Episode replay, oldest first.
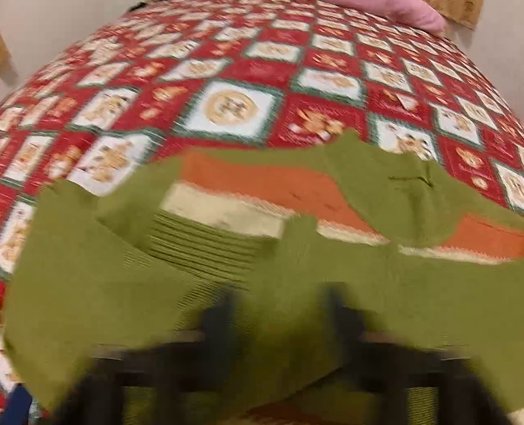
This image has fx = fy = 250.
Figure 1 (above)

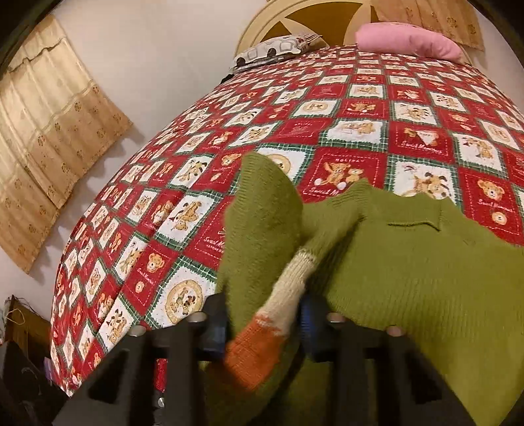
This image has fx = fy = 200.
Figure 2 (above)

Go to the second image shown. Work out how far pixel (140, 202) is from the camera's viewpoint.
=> roughly 37.7 cm
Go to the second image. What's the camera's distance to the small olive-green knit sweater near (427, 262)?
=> roughly 10.0 cm
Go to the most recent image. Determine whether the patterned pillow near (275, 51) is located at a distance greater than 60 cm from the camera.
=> yes
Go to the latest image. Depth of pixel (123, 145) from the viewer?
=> roughly 132.7 cm
